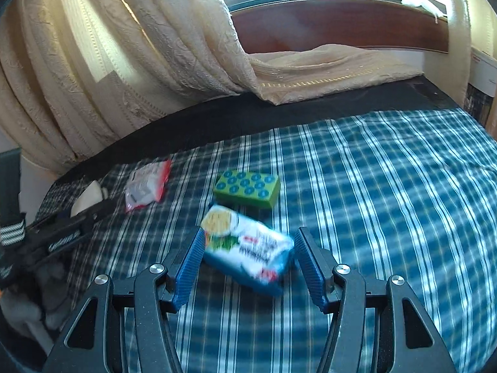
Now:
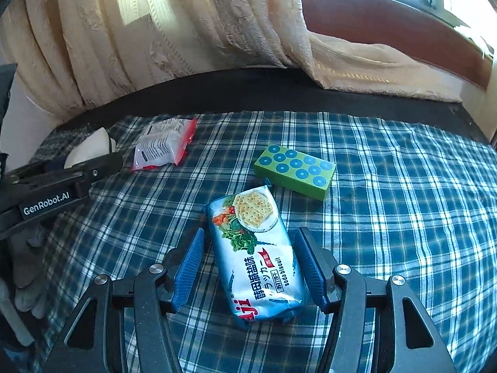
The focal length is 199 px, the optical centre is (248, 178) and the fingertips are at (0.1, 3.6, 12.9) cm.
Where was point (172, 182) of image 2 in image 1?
[157, 215]
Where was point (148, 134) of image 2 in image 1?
[133, 180]
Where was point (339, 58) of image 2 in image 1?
[284, 73]
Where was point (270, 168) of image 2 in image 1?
[224, 191]
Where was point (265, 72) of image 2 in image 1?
[225, 101]
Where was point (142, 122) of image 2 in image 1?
[129, 168]
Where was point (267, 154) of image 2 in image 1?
[222, 180]
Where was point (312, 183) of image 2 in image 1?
[257, 197]
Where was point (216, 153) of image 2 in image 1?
[188, 185]
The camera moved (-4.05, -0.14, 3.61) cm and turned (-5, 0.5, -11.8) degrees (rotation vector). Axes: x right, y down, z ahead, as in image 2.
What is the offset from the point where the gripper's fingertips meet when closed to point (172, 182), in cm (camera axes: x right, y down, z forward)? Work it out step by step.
Match in image 1: (157, 215)
Lens distortion: too large to triangulate
Depth ≈ 17.6 cm
Right of the camera ≈ -7.1 cm
Down from the camera ≈ 0.3 cm
Offset = (right, down, depth) − fingertips = (-7.1, 0.3, 17.6) − (0.1, 3.6, 12.9) = (-7.2, -3.3, 4.7) cm
Between the fingers? no
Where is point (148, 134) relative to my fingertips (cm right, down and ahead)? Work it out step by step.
Match in image 1: (133, 180)
Lens distortion: too large to triangulate
Depth ≈ 18.8 cm
Right of the camera ≈ -10.5 cm
Down from the camera ≈ -4.7 cm
Offset = (right, down, depth) − fingertips = (-10.5, -4.7, 18.8) − (0.1, 3.6, 12.9) = (-10.6, -8.3, 5.9) cm
Between the fingers? no
